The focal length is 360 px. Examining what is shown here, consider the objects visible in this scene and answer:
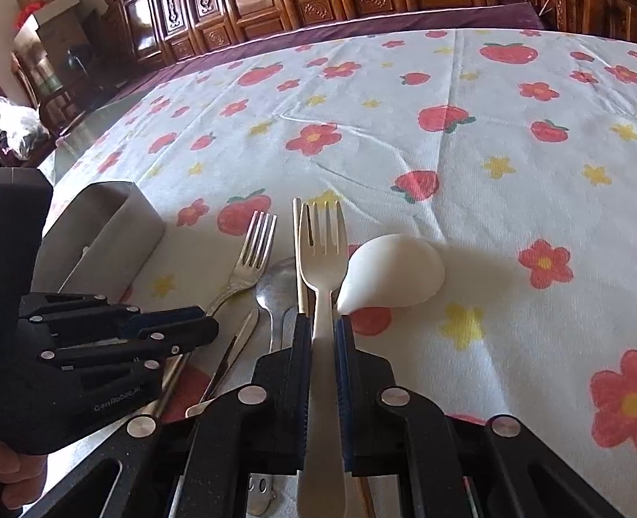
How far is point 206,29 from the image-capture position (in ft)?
4.148

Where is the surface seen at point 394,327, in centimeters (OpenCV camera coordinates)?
(4.2, 3.8, 19.0)

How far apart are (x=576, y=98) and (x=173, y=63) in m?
1.732

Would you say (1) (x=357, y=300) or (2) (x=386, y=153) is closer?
(1) (x=357, y=300)

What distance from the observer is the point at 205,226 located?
0.300 meters

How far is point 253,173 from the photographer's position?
328 mm

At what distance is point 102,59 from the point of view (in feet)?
4.950

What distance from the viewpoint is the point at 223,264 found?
263 millimetres

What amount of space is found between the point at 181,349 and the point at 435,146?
0.799ft

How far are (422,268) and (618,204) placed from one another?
0.523ft

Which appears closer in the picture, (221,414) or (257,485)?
(221,414)

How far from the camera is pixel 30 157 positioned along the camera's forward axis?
137.9cm

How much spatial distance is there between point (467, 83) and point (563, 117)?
0.382ft

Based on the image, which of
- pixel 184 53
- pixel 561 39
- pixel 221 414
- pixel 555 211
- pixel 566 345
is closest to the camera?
pixel 221 414

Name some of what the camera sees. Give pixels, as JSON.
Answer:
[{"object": "white fork", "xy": [322, 254]}]

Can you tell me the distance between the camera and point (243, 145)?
1.223 feet

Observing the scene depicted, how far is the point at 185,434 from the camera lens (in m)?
0.075

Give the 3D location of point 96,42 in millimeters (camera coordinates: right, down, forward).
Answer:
(-1325, -1251, 1509)
